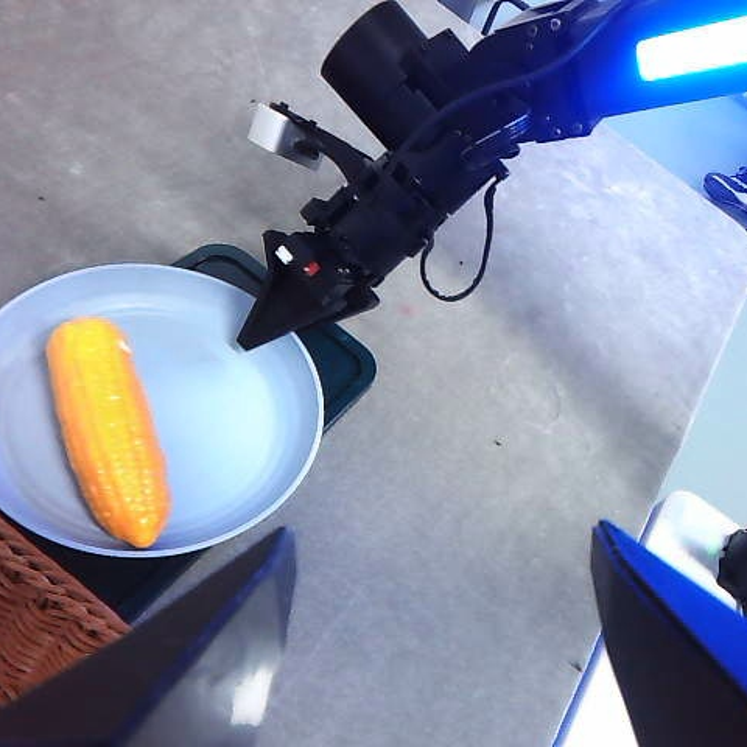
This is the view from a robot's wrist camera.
To slip past the brown wicker basket located at (17, 621) without contact, should the gripper travel along the left or right part of the frame? Right
Judged from the camera's view, is the sentence 'the orange-yellow corn is not on the gripper's right' true or false? True
